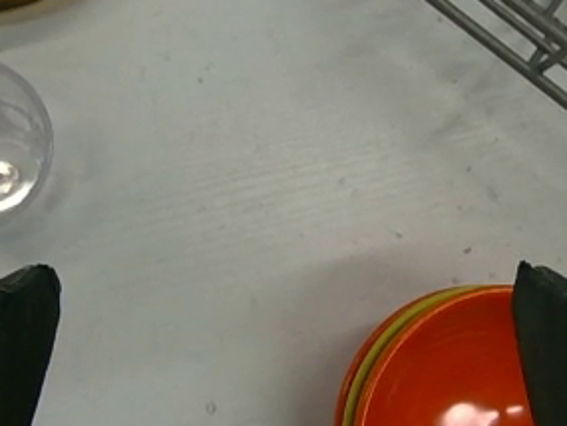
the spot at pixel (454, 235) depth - 355 mm
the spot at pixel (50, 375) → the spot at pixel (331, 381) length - 118 mm
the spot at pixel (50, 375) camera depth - 327 mm
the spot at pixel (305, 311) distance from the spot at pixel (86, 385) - 97 mm
